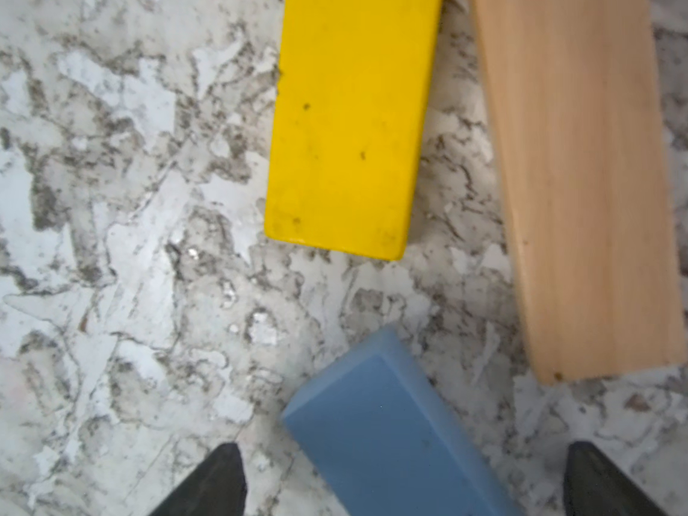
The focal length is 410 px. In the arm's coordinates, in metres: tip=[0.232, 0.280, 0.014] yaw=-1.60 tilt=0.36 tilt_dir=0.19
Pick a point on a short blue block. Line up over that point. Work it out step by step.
Short blue block: pixel (368, 418)
Spot straight below the gripper: (395, 470)
Offset right in the picture ≈ -0.004 m
Offset up in the picture ≈ 0.017 m
Picture right, in the arm's axes = (cos(yaw), sin(yaw)) = (cos(-1.60), sin(-1.60)) = (-0.029, -1.000)
Picture up, in the arm's axes = (-sin(yaw), cos(yaw)) = (1.000, -0.029)
Move = offset right × picture right + offset up × picture up = -0.004 × (-0.029, -1.000) + 0.017 × (1.000, -0.029) = (0.017, 0.004) m
New position = tip + move = (0.232, 0.280) + (0.017, 0.004) = (0.249, 0.284) m
Length of the move = √(0.017² + 0.004²) = 0.017 m
Lined up before the move (within 0.02 m)? 0.017 < 0.02, so yes
